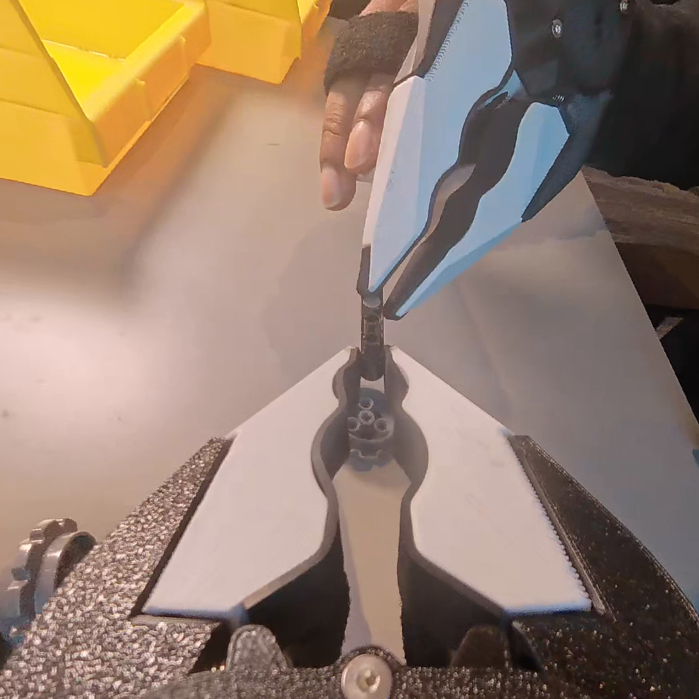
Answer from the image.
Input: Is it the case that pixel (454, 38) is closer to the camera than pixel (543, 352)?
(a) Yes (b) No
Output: a
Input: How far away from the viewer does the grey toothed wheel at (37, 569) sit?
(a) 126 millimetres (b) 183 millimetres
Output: a
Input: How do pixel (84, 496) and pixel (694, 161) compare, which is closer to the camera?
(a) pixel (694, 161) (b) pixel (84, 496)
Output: b
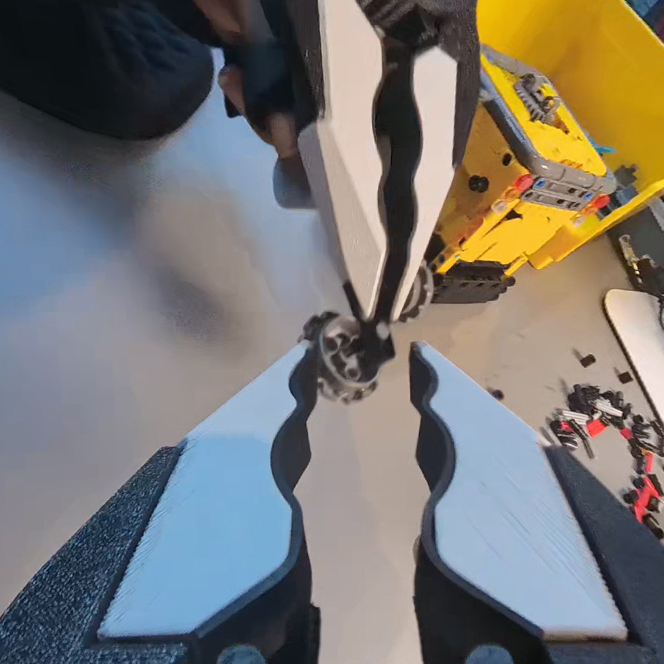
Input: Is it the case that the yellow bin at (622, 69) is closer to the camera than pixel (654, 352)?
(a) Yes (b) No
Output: b
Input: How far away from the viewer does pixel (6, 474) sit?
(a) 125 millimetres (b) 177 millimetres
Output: b
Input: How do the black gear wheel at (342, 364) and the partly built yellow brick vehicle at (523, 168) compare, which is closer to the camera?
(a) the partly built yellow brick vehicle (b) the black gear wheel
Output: b
